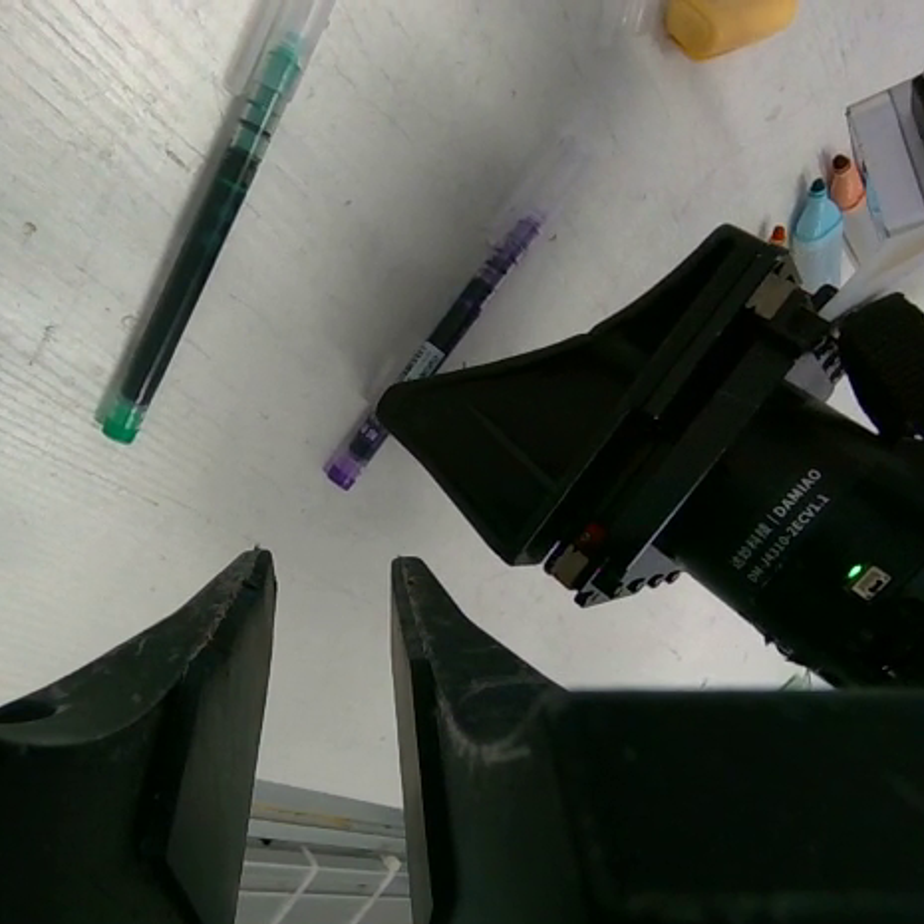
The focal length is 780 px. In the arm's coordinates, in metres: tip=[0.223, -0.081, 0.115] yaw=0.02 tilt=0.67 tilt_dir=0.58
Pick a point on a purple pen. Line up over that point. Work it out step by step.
Purple pen: pixel (444, 338)
Spot straight below the gripper: (151, 395)
Offset right in the picture ≈ 0.102 m
Offset up in the picture ≈ -0.004 m
Picture right, in the arm's axes = (cos(yaw), sin(yaw)) = (cos(0.02), sin(0.02)) = (1.000, 0.020)
Picture up, in the arm's axes = (-sin(yaw), cos(yaw)) = (-0.020, 1.000)
Move = offset right · picture right + offset up · picture up = 0.102 · (1.000, 0.020) + (-0.004) · (-0.020, 1.000) = (0.102, -0.002) m
Goal = tip + move = (0.223, -0.081) + (0.102, -0.002) = (0.325, -0.083) m
Length of the move = √(0.102² + (-0.002)²) = 0.102 m
Lined up before moving (within 0.02 m)? 0.102 ≥ 0.02, so no
